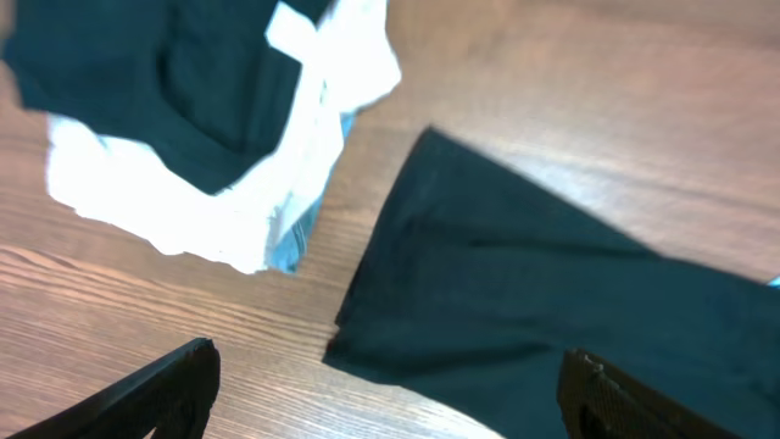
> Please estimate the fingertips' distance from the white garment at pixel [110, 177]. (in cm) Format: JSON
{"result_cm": 33.4}
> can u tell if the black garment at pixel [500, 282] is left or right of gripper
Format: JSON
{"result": "right"}
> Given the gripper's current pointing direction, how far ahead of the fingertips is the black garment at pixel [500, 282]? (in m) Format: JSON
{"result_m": 0.249}
